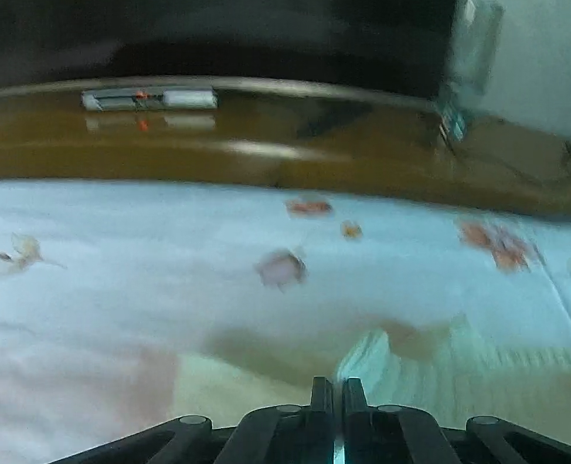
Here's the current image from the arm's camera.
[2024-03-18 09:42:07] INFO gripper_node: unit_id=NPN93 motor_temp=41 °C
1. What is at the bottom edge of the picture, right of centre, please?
Black gripper fingers
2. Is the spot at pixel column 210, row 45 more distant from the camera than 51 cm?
Yes.
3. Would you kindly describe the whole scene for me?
This is a blurry view over a white cloth printed with scattered flowers and leaves, with some pale fabric lying on it near a black gripper. Behind the cloth is a glossy brown wooden surface with a small whitish object on it, and a large dark screen stands at the top.
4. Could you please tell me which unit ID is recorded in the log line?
NPN93
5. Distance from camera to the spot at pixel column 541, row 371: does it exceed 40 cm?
No.
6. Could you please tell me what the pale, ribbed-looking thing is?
It appears to be a piece of soft, pale greenish-cream fabric with ribbed folds, though the blur makes it hard to say exactly what it is.
